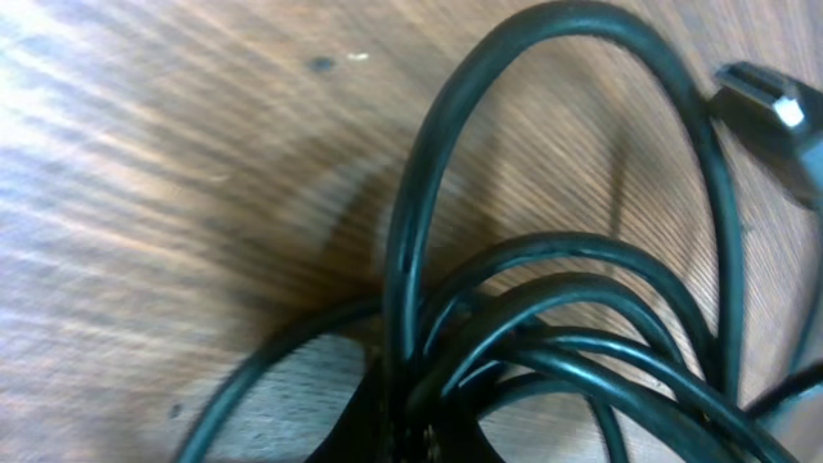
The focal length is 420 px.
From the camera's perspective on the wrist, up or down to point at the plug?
up
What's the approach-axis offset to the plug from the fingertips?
3.1 centimetres
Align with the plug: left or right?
right
